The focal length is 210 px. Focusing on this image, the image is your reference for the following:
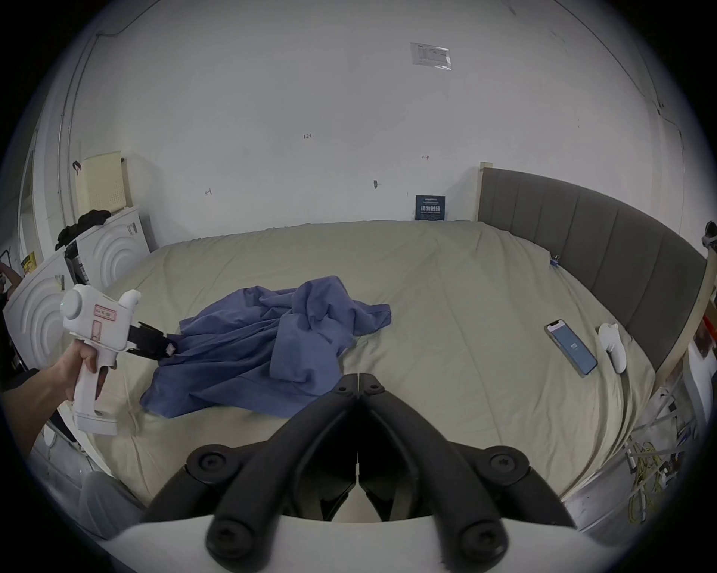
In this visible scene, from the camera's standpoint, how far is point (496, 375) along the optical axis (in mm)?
268

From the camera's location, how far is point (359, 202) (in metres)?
1.09

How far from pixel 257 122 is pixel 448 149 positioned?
1.04 metres

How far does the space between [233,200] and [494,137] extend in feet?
5.16

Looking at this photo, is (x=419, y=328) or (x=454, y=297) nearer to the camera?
(x=419, y=328)

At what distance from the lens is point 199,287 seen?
1.675 feet

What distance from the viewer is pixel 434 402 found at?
248mm

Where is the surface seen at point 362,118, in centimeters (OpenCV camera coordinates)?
(1.6, -85.0, 84.8)

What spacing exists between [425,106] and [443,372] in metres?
1.21

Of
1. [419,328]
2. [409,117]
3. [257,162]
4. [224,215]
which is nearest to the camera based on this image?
[419,328]

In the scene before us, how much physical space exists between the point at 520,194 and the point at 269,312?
0.98m

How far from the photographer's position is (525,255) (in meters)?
0.56

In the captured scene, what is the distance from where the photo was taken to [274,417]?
0.23 m

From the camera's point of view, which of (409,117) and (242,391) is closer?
(242,391)

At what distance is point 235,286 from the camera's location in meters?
0.51

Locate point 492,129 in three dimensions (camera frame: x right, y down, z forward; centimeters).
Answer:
(76.8, -90.8, 83.9)

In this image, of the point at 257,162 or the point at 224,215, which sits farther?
the point at 224,215

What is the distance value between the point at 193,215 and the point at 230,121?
0.62 metres

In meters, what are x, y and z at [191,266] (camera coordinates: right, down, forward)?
(-0.653, -0.079, 0.655)

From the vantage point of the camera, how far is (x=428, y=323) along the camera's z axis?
1.238 feet

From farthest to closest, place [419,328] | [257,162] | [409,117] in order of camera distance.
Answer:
[257,162], [409,117], [419,328]

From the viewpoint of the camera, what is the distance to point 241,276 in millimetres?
559

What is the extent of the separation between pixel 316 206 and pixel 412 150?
1.953 feet
